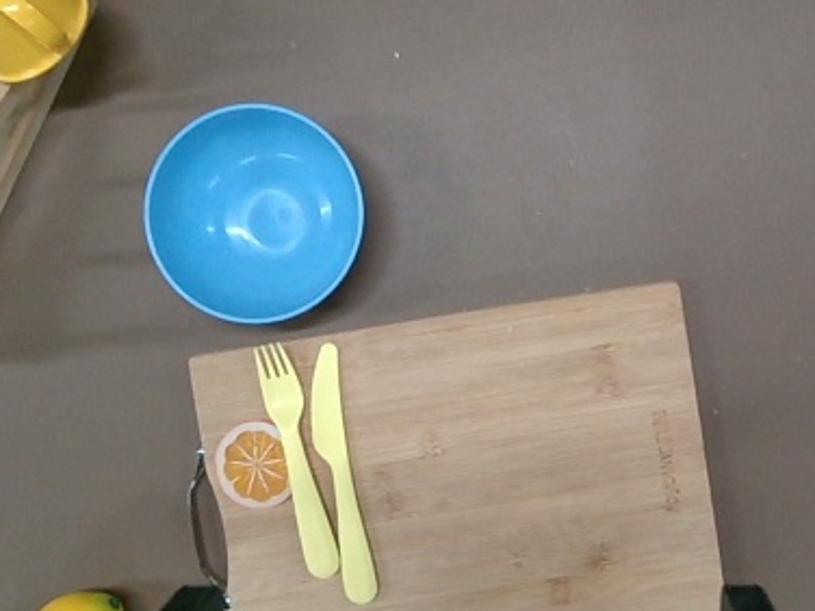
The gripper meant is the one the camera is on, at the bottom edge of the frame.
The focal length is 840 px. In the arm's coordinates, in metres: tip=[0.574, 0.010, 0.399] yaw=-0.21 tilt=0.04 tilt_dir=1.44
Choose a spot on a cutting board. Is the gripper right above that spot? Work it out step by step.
Cutting board: at (527, 438)
Spot straight below the gripper: (514, 350)
Offset right in the picture ≈ 0.007 m
Offset up in the picture ≈ -0.059 m
Picture right, in the arm's axes = (cos(yaw), sin(yaw)) = (cos(-0.21), sin(-0.21)) = (0.978, -0.208)
Picture up, in the arm's axes = (-sin(yaw), cos(yaw)) = (0.208, 0.978)
Move = offset right × picture right + offset up × picture up = 0.007 × (0.978, -0.208) + (-0.059) × (0.208, 0.978) = (-0.005, -0.059) m
Goal = tip + move = (0.574, 0.010) + (-0.005, -0.059) = (0.569, -0.049) m
Distance to move = √((-0.005)² + (-0.059)²) = 0.059 m
Lined up (within 0.02 m)? 0.059 ≥ 0.02, so no
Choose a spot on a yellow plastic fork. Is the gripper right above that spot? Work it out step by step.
Yellow plastic fork: at (282, 391)
Spot straight below the gripper: (514, 350)
Offset right in the picture ≈ -0.152 m
Offset up in the picture ≈ -0.023 m
Picture right, in the arm's axes = (cos(yaw), sin(yaw)) = (cos(-0.21), sin(-0.21)) = (0.978, -0.208)
Picture up, in the arm's axes = (-sin(yaw), cos(yaw)) = (0.208, 0.978)
Move = offset right × picture right + offset up × picture up = -0.152 × (0.978, -0.208) + (-0.023) × (0.208, 0.978) = (-0.153, 0.009) m
Goal = tip + move = (0.574, 0.010) + (-0.153, 0.009) = (0.421, 0.019) m
Distance to move = √((-0.153)² + 0.009²) = 0.153 m
Lined up (within 0.02 m)? 0.153 ≥ 0.02, so no
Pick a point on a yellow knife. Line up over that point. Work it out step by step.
Yellow knife: at (330, 430)
Spot straight below the gripper: (514, 350)
Offset right in the picture ≈ -0.122 m
Offset up in the picture ≈ -0.050 m
Picture right, in the arm's axes = (cos(yaw), sin(yaw)) = (cos(-0.21), sin(-0.21)) = (0.978, -0.208)
Picture up, in the arm's axes = (-sin(yaw), cos(yaw)) = (0.208, 0.978)
Move = offset right × picture right + offset up × picture up = -0.122 × (0.978, -0.208) + (-0.050) × (0.208, 0.978) = (-0.130, -0.024) m
Goal = tip + move = (0.574, 0.010) + (-0.130, -0.024) = (0.444, -0.014) m
Distance to move = √((-0.130)² + (-0.024)²) = 0.132 m
Lined up before the move (within 0.02 m)? 0.132 ≥ 0.02, so no
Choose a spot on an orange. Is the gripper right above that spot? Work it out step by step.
Orange: at (252, 466)
Spot straight below the gripper: (514, 350)
Offset right in the picture ≈ -0.175 m
Offset up in the picture ≈ -0.073 m
Picture right, in the arm's axes = (cos(yaw), sin(yaw)) = (cos(-0.21), sin(-0.21)) = (0.978, -0.208)
Picture up, in the arm's axes = (-sin(yaw), cos(yaw)) = (0.208, 0.978)
Move = offset right × picture right + offset up × picture up = -0.175 × (0.978, -0.208) + (-0.073) × (0.208, 0.978) = (-0.186, -0.035) m
Goal = tip + move = (0.574, 0.010) + (-0.186, -0.035) = (0.388, -0.025) m
Distance to move = √((-0.186)² + (-0.035)²) = 0.189 m
Lined up (within 0.02 m)? 0.189 ≥ 0.02, so no
